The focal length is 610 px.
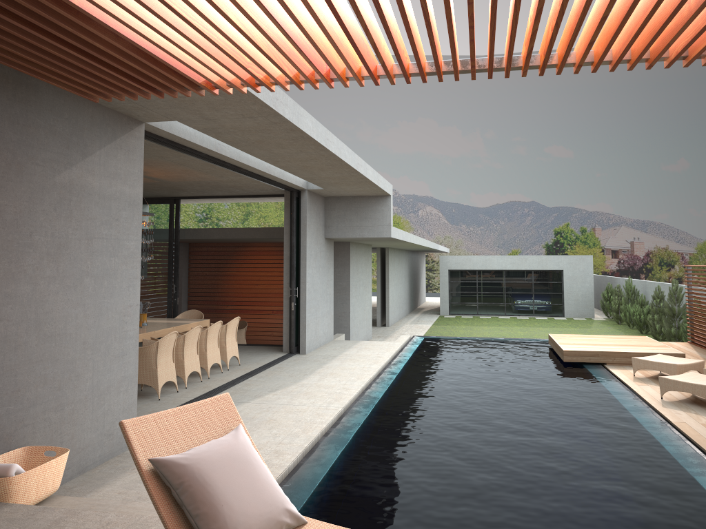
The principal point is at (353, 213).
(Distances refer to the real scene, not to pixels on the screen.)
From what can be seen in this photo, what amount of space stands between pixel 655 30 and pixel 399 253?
902 inches

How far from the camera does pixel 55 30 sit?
3312 millimetres

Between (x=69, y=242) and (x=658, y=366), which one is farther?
(x=658, y=366)

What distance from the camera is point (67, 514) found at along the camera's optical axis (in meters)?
3.70

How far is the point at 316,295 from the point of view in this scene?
12.8 m

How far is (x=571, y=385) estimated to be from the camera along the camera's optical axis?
9048 mm

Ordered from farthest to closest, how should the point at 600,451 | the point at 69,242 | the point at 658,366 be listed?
the point at 658,366 → the point at 600,451 → the point at 69,242

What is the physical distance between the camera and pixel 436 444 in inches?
241

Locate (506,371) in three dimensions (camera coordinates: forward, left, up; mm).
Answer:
(10153, -2556, -2639)

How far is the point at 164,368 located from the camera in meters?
8.14

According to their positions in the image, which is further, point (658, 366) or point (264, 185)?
point (264, 185)

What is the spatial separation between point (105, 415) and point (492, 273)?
2424cm

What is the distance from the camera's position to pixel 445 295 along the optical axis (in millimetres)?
28405

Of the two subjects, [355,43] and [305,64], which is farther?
[305,64]

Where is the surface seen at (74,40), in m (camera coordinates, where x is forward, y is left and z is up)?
(3.46, 1.59, 0.99)

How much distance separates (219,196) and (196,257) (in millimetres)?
4612

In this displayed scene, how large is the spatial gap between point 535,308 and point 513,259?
241 cm

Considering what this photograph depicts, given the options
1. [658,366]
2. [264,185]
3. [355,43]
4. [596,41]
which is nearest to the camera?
[355,43]

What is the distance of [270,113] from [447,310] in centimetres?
2362

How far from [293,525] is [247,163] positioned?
6.76 m

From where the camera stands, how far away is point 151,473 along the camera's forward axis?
263 cm

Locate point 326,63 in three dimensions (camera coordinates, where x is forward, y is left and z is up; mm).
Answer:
(3832, 167, 947)

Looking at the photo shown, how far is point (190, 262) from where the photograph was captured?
17.5m
